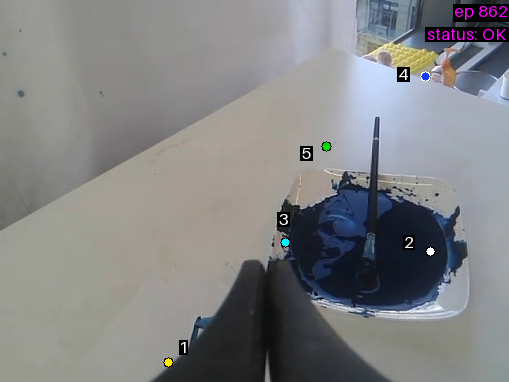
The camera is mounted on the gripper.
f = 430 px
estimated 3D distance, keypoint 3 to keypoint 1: 20.2 cm
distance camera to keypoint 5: 74.2 cm
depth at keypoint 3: 57.6 cm
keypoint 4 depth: 200.2 cm
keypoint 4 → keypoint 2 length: 168.1 cm
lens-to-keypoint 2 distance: 54.4 cm
